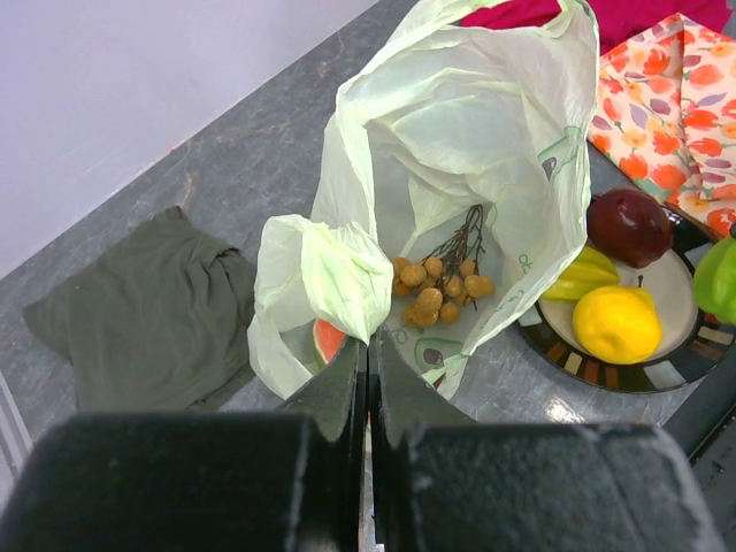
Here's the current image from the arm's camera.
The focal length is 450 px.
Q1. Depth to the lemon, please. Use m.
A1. 0.404

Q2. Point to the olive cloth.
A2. (150, 311)

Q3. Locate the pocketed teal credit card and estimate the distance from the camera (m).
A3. Pocketed teal credit card not found

